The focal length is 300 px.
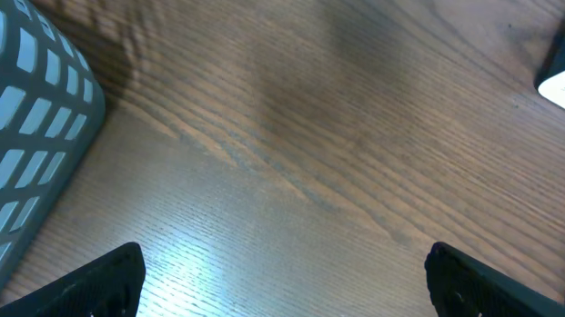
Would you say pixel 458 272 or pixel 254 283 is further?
pixel 254 283

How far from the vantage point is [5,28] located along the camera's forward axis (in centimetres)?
13.6

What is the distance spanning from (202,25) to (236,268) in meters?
0.230

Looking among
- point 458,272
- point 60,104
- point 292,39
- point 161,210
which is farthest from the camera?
point 292,39

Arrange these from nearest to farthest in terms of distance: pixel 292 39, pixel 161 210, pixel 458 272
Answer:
pixel 458 272 < pixel 161 210 < pixel 292 39

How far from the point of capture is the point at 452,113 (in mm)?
297

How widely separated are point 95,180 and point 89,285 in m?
0.230

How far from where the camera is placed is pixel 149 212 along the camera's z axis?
265 millimetres

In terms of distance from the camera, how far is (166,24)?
27.8cm

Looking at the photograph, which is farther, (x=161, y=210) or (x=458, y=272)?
(x=161, y=210)

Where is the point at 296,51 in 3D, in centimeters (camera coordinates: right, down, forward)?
(1.3, -10.5, 28.7)

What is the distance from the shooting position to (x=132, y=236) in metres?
0.263

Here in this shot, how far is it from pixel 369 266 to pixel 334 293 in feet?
0.138

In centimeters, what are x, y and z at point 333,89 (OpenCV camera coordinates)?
(5.0, -6.7, 28.8)

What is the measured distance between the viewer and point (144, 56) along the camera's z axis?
27.4 cm

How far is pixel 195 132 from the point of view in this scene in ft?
0.898

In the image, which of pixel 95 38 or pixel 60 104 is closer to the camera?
pixel 60 104

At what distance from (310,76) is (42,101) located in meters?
0.209

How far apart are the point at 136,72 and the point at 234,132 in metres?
0.107

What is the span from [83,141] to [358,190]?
9.61 inches

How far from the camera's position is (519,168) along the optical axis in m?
0.298

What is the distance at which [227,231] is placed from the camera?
10.63 inches

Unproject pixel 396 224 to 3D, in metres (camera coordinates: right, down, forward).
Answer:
(0.109, 0.064, 0.284)
